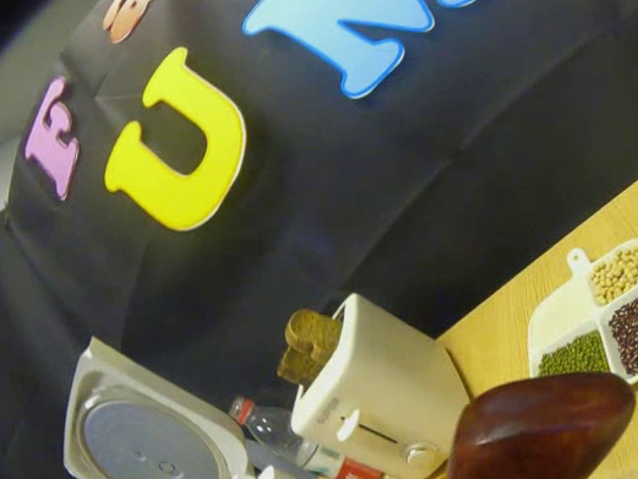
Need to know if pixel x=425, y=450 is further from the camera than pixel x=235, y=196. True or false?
False.

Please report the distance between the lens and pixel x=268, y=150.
~0.617 m.

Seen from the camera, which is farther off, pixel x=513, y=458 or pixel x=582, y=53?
Pixel x=582, y=53.

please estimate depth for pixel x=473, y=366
~0.407 m.

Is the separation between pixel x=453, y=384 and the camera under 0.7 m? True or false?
True.

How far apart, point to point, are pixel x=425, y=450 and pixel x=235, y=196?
~0.520 m.

